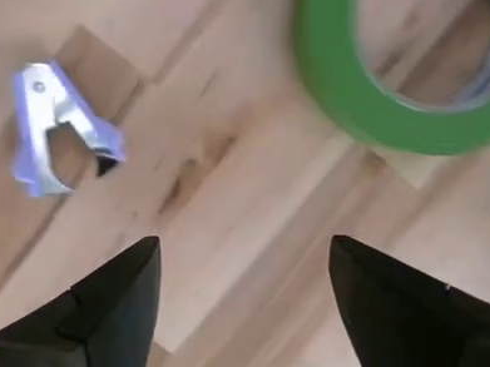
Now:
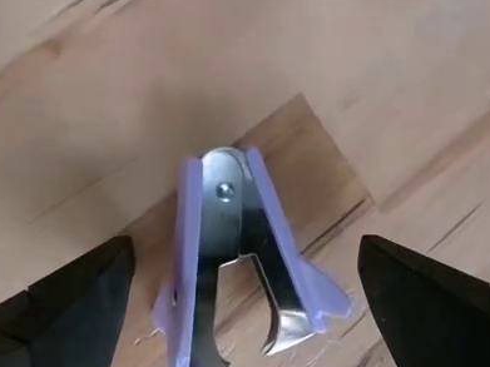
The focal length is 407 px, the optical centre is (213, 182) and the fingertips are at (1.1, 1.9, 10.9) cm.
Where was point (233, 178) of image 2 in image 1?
[42, 79]
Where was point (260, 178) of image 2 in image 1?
[58, 76]
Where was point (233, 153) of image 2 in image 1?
[40, 65]
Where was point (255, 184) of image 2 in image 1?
[56, 80]
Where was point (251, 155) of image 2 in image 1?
[52, 65]
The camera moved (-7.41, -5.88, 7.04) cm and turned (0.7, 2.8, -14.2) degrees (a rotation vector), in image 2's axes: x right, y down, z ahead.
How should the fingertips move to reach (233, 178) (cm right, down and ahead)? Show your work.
Same point in image 1: (42, 79)
Lens distortion: small
With the camera's turn undone = (42, 79) rotated by (-0.7, -2.8, 14.2) degrees = (50, 40)
Parallax in x = 50 - 233 = -183 px
Pixels from centre = 50 - 213 = -163 px
Depth = (focal length × move right - pixels from centre × move ahead) / parallax = (407 × (-7.41) - (-163) × 7.04) / (-183) = (-3015.87 - (-1147.52)) / (-183) = -1868.35 / (-183) = 10.2 cm
Right of the camera = (x - centre x) × depth / focal length = (233 - 213) × 10.2 / 407 = 0.5 cm
Down from the camera = (y - centre y) × depth / focal length = (178 - 182) × 10.2 / 407 = -0.1 cm
Offset = (right, down, depth) - fingertips = (0.5, -0.1, 10.2) - (1.1, 1.9, 10.9) = (-0.6, -2.0, -0.7) cm
Would closing now pinch that exact spot? no
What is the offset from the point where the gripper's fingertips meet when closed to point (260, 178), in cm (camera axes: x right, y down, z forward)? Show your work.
Same point in image 1: (58, 76)
Lens distortion: small
With the camera's turn undone = (58, 76) rotated by (-0.7, -2.8, 14.2) degrees = (66, 42)
Parallax in x = 66 - 260 = -194 px
Pixels from centre = 66 - 213 = -147 px
Depth = (focal length × move right - pixels from centre × move ahead) / parallax = (407 × (-7.41) - (-147) × 7.04) / (-194) = (-3015.87 - (-1034.88)) / (-194) = -1980.99 / (-194) = 10.2 cm
Right of the camera = (x - centre x) × depth / focal length = (260 - 213) × 10.2 / 407 = 1.2 cm
Down from the camera = (y - centre y) × depth / focal length = (178 - 182) × 10.2 / 407 = -0.1 cm
Offset = (right, down, depth) - fingertips = (1.2, -0.1, 10.2) - (1.1, 1.9, 10.9) = (0.1, -2.0, -0.7) cm
Would closing now pinch that exact spot? no
